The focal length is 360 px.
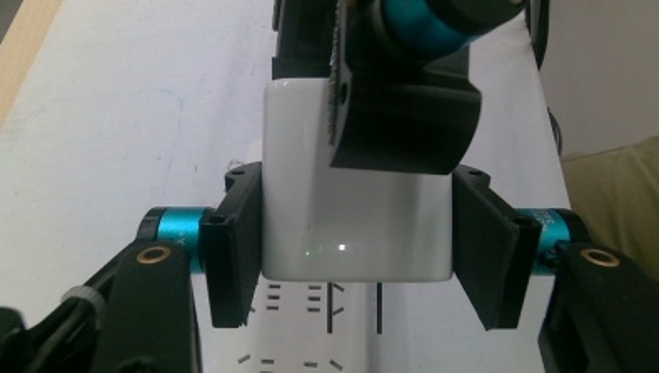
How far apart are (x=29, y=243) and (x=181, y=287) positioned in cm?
32.6

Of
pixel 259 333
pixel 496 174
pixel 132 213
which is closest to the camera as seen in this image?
pixel 259 333

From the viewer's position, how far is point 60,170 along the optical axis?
321 mm

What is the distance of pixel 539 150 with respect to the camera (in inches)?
10.28

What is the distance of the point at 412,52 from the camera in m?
0.077

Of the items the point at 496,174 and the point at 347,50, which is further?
the point at 496,174

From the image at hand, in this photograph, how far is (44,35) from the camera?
0.408m

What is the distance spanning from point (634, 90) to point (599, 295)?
122.0 cm

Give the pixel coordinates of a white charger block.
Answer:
[354,207]

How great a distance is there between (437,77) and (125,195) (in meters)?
0.294

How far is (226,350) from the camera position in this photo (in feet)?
0.691

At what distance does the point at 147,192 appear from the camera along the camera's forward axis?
0.975ft

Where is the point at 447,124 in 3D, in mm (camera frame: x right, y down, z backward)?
(26, -14, -82)

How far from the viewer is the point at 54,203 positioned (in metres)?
0.307

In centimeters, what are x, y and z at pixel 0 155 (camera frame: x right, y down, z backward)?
(-31.8, -3.0, -34.0)

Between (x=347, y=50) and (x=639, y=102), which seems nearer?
(x=347, y=50)

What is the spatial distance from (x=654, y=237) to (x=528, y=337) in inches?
7.89

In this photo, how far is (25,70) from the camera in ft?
1.278
